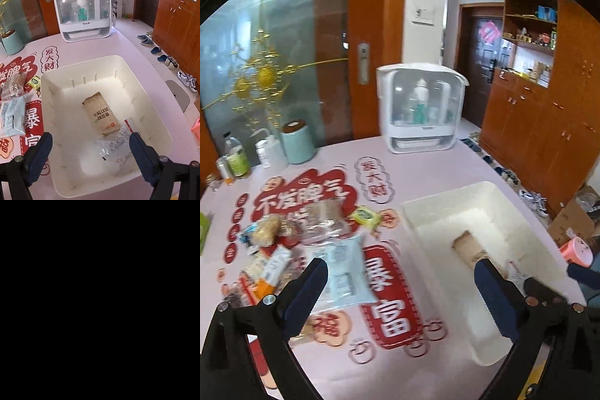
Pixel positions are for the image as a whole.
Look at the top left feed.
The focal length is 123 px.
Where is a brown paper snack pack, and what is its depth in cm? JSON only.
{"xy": [101, 113], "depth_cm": 31.9}
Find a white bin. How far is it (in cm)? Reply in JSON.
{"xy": [132, 93], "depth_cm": 32.3}
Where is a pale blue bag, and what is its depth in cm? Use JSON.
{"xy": [11, 116], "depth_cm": 30.4}
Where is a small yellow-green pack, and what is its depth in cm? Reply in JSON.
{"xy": [35, 82], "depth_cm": 39.7}
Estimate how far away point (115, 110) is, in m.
0.335
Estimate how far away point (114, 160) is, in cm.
23.7
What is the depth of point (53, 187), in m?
0.232
